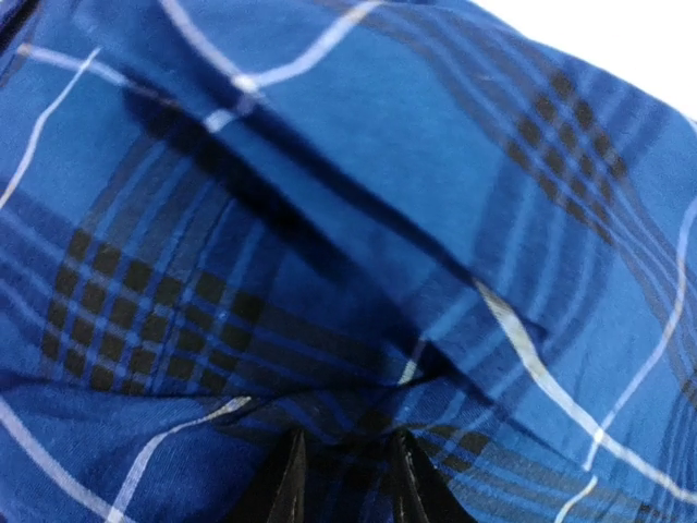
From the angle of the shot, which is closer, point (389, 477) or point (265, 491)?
point (265, 491)

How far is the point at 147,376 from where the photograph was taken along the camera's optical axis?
0.272 feet

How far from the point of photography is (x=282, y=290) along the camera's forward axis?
9.0cm

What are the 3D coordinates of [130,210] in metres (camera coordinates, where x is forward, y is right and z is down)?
(0.086, -0.057, -0.012)

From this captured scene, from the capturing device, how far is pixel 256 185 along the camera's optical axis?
9.2cm

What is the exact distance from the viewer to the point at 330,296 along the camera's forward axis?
9.1cm

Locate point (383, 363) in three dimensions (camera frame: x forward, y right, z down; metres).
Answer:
(0.091, 0.010, 0.027)

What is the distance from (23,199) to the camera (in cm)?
7.9

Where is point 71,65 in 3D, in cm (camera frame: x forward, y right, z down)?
(8.6, -8.8, -6.1)

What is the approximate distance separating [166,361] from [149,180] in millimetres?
47

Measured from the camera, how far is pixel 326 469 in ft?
0.277

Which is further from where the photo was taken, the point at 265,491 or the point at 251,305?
the point at 251,305

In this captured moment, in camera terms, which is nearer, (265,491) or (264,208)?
(265,491)

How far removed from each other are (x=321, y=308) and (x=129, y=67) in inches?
3.55

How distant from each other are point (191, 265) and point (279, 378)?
0.036m

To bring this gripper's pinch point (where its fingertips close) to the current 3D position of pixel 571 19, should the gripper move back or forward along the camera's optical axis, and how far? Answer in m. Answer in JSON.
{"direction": "forward", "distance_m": 0.045}

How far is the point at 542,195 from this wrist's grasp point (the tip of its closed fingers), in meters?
0.092

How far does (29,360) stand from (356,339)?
0.094 m

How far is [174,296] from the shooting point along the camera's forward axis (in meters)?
0.086

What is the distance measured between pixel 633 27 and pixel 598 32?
48 mm

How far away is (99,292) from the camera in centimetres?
8.3

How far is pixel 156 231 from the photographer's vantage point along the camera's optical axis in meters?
0.087

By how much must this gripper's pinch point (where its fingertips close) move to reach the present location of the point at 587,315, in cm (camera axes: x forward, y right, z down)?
(0.1, 7.2, -3.5)

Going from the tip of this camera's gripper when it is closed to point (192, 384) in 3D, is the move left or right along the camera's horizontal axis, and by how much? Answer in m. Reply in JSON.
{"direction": "left", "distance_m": 0.039}
